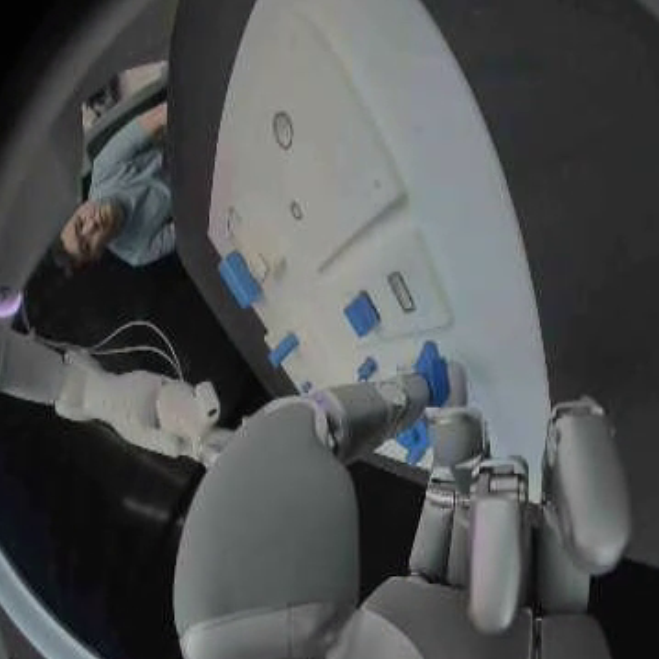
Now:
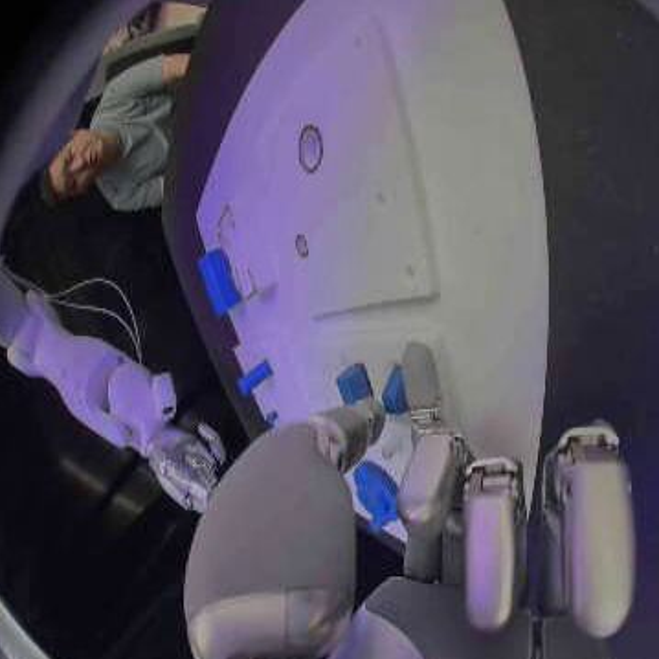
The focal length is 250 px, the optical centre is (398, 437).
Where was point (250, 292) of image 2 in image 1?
[265, 273]
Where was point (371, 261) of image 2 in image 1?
[348, 194]
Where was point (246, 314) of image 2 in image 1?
[266, 298]
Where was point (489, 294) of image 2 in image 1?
[445, 175]
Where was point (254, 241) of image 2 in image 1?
[259, 228]
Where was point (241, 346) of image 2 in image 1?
[268, 330]
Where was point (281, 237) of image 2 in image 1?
[279, 213]
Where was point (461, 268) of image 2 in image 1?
[417, 165]
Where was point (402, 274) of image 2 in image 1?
[373, 191]
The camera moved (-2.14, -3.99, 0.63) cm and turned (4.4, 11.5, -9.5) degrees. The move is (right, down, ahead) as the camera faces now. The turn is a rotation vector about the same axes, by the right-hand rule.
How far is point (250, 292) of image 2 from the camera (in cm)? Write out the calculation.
Match in image 1: (265, 273)
Lens distortion: too large to triangulate
Estimated depth ≈ 18.6 cm
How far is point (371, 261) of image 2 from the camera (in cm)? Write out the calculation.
Match in image 1: (348, 194)
Lens distortion: too large to triangulate
Estimated depth ≈ 11.7 cm
